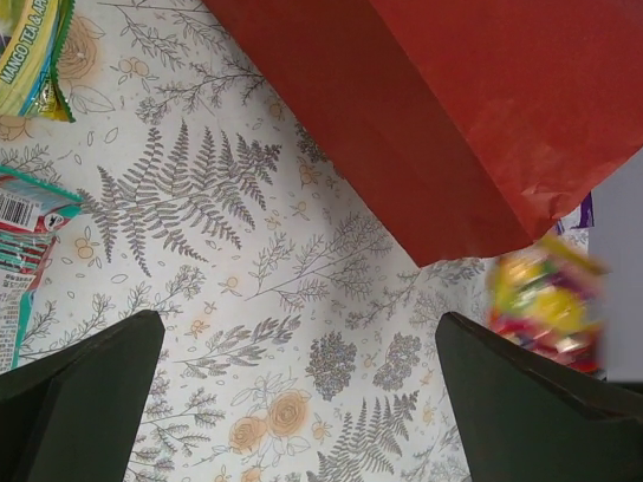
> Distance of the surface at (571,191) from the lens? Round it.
25 cm
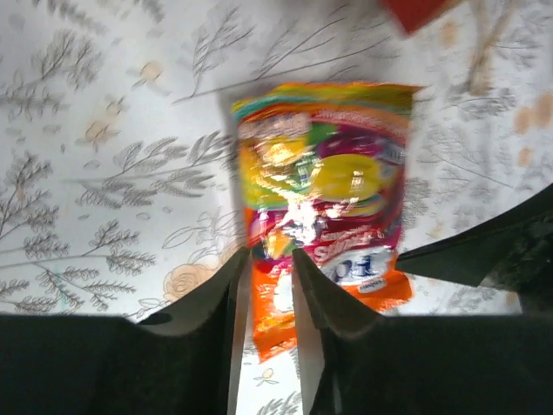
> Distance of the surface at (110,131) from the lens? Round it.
17 cm
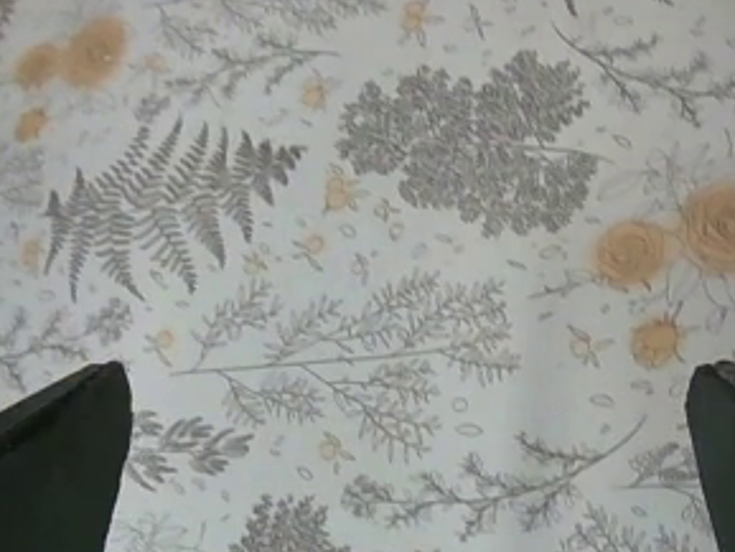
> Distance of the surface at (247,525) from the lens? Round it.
44 cm
